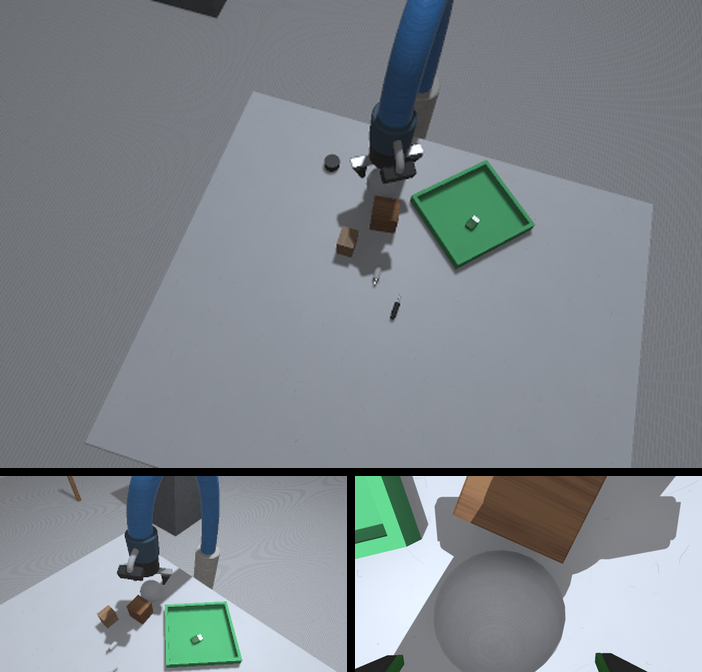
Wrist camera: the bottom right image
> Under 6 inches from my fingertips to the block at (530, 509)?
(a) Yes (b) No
a
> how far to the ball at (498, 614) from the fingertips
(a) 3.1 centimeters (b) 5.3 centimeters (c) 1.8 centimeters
c
